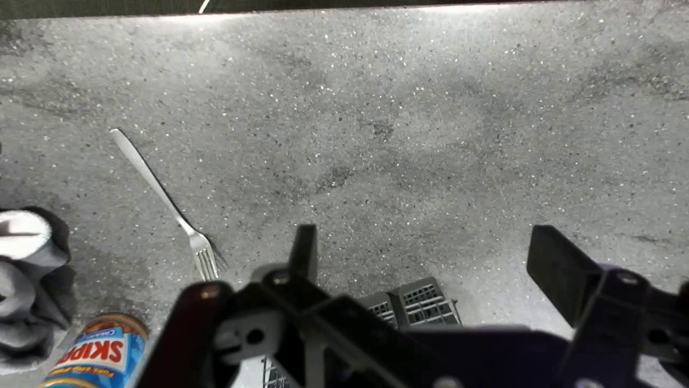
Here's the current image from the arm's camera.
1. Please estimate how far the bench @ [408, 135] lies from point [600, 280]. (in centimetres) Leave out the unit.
31.5
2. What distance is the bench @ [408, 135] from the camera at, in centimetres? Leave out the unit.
41.9
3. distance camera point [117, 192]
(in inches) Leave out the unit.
16.5
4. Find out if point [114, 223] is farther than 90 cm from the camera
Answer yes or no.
No
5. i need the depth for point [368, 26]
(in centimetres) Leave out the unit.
37.5
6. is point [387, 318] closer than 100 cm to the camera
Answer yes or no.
Yes
